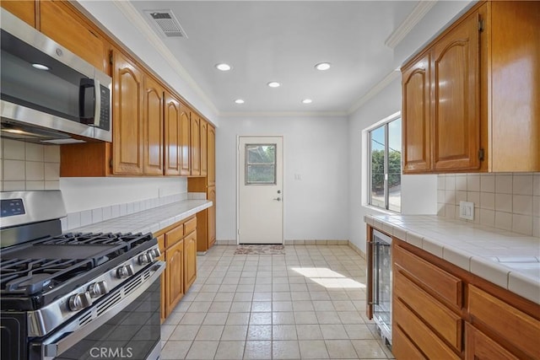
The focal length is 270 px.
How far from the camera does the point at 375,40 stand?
7.43ft

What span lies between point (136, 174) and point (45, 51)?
103 centimetres

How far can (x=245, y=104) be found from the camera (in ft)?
14.2

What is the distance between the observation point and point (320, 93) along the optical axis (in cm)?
372

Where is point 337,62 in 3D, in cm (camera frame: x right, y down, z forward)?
(68, -119, 271)

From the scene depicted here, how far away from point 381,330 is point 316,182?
309cm

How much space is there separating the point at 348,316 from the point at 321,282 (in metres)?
0.77

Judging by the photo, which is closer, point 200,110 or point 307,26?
point 307,26

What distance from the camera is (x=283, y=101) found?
4164 mm

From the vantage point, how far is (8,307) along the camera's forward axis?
0.81m

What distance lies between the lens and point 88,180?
2.02m

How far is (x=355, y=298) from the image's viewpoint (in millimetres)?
2779

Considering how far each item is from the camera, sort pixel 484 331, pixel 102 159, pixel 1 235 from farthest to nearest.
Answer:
pixel 102 159, pixel 1 235, pixel 484 331

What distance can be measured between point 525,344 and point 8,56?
2.07m

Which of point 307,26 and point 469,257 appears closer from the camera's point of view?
point 469,257

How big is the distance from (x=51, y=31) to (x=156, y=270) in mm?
1333

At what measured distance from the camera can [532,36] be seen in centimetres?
135

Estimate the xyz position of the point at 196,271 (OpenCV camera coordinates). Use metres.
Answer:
(-0.87, 1.08, 3.12)

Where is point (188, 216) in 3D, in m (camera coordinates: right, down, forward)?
(-0.82, 0.37, 2.69)

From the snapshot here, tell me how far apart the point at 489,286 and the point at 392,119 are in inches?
106

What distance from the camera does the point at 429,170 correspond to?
1.86 metres

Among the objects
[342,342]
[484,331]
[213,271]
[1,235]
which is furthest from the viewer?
[213,271]

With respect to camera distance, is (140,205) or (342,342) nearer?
(342,342)
